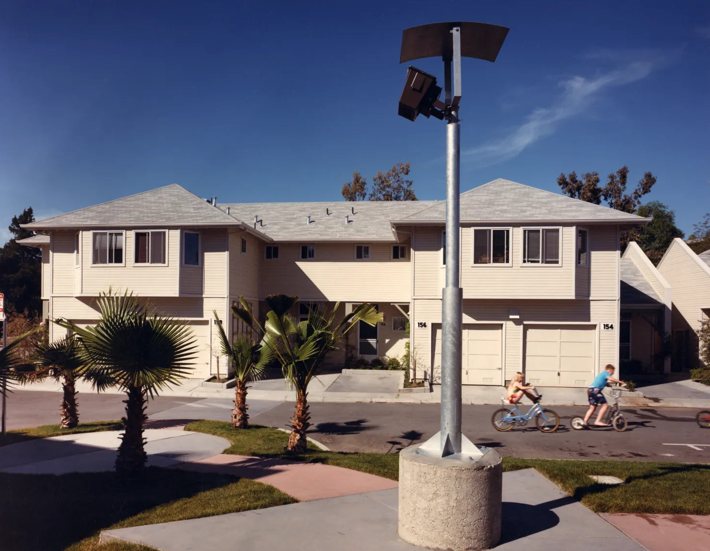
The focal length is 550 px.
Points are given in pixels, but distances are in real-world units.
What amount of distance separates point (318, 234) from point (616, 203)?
29.0 meters

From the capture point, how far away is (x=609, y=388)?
2068 centimetres

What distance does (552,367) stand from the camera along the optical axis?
69.9 ft

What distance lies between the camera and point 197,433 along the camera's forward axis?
480 inches

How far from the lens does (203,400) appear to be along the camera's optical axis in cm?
1815

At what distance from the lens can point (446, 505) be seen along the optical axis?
17.8ft

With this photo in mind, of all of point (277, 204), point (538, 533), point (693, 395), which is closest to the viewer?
point (538, 533)

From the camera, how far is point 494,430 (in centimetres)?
1434

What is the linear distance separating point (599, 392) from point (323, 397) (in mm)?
8927

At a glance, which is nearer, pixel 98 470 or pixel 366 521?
pixel 366 521

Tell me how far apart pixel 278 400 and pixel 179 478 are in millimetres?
10480

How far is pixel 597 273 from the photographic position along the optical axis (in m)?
21.1

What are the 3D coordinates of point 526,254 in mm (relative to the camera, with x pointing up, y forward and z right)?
(778, 20391, 6282)

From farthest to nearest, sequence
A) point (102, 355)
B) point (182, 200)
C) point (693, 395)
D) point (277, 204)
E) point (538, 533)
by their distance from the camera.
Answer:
point (277, 204) → point (182, 200) → point (693, 395) → point (102, 355) → point (538, 533)

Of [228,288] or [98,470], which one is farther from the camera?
[228,288]

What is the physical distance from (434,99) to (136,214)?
18.9 m

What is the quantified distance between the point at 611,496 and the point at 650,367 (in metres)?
20.4

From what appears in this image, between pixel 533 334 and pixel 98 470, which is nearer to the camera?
pixel 98 470

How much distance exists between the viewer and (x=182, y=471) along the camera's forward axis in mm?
8766

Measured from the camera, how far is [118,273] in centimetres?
2183

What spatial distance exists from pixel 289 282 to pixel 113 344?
737 inches

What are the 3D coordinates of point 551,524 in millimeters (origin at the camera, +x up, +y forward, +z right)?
(-2781, 6205, 2200)

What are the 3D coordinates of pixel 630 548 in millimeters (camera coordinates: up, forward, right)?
(-2741, 5575, 2763)
